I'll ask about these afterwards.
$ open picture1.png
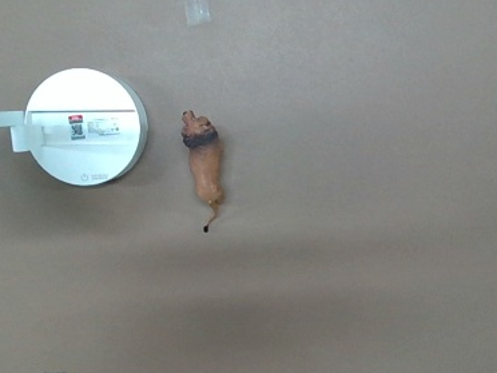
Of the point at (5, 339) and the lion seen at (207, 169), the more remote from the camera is the point at (5, 339).
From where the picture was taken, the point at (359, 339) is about five hundred seventy-three millimetres away.
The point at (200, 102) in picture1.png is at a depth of five hundred forty-nine millimetres.
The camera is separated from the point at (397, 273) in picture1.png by five hundred sixty-four millimetres.
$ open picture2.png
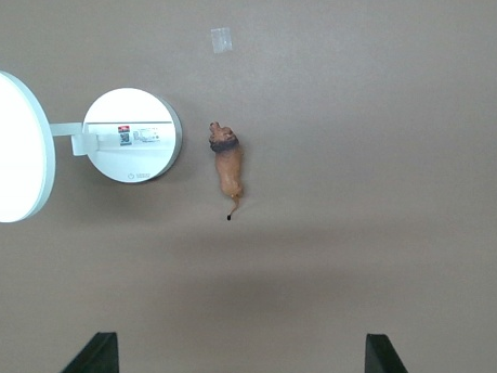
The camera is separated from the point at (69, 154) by five hundred seventy millimetres.
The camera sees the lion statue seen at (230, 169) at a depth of five hundred ten millimetres.
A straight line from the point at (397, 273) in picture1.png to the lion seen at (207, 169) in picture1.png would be two hundred thirty-nine millimetres long.
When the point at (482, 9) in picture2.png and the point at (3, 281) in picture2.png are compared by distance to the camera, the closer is the point at (482, 9) in picture2.png.
